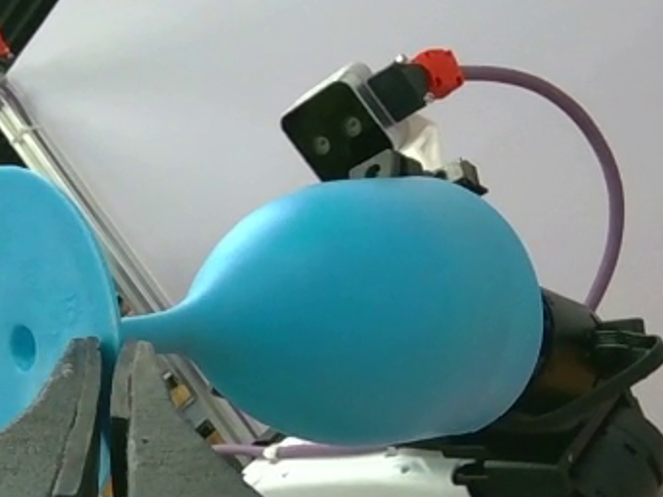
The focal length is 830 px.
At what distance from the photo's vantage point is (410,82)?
1.224 ft

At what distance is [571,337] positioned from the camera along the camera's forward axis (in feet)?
1.22

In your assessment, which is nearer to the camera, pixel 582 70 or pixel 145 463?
pixel 145 463

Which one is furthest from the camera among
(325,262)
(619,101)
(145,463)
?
(619,101)

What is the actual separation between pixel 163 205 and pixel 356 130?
1.892ft

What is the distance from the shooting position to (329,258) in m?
0.18

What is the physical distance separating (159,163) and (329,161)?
54.9 centimetres

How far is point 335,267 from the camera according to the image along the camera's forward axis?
17.6 cm

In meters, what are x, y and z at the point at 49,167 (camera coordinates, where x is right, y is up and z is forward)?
(-0.328, 0.096, 0.930)

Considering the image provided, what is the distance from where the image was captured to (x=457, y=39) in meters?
0.74

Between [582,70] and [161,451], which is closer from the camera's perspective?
[161,451]

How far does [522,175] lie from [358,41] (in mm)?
184

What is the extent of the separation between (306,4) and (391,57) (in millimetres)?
94

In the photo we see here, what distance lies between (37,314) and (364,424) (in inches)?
2.84

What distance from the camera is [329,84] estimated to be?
370mm

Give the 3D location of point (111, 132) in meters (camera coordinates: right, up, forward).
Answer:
(-0.247, 0.131, 0.908)

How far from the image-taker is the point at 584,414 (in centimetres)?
37.9

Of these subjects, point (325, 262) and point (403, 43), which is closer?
point (325, 262)

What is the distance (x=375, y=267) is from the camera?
18.1 centimetres

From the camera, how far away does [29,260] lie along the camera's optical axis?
15.5 cm

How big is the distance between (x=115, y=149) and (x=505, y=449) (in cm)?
65.2

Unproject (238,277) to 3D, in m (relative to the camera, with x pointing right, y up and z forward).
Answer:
(-0.019, -0.006, 0.171)

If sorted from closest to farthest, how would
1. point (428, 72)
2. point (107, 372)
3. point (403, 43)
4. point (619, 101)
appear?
point (107, 372) → point (428, 72) → point (619, 101) → point (403, 43)
